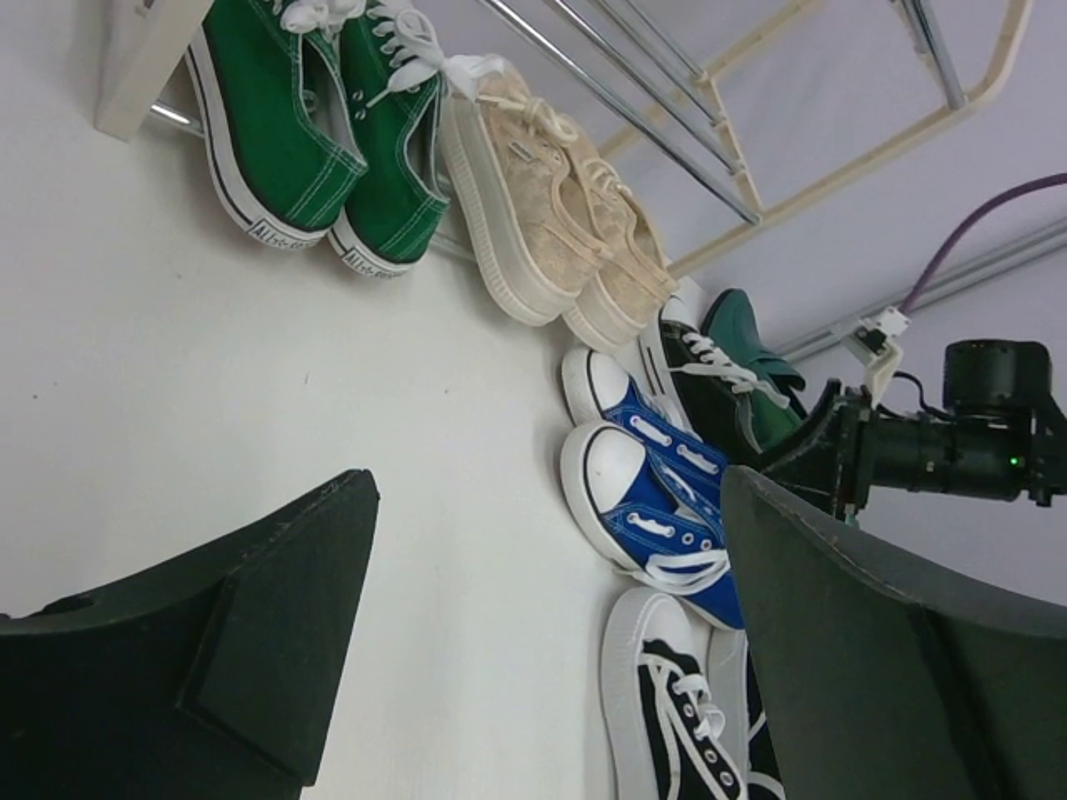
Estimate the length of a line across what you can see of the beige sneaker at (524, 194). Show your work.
Real size ≈ 10.3 cm
Edge pixels: (464, 214), (588, 175)
Size in pixels = √((588 - 464)² + (214 - 175)²) = 130 px
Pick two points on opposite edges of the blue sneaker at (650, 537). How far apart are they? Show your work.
Real size ≈ 8.8 cm
Edge pixels: (626, 570), (690, 485)
Size in pixels = √((690 - 626)² + (570 - 485)²) = 106 px
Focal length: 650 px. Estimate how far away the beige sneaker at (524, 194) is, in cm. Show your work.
Depth = focal length · real size / size in pixels = 650 · 10.3 / 130 = 51.5 cm
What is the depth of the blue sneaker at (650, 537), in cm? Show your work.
Depth = focal length · real size / size in pixels = 650 · 8.8 / 106 = 54.0 cm
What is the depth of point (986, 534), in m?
0.81
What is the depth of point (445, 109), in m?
0.52
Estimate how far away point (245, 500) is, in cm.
32.8
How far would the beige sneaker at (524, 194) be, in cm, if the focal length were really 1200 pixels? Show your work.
Depth = focal length · real size / size in pixels = 1200 · 10.3 / 130 = 95.1 cm
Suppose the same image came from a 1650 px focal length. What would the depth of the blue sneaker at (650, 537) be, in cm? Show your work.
Depth = focal length · real size / size in pixels = 1650 · 8.8 / 106 = 137.0 cm
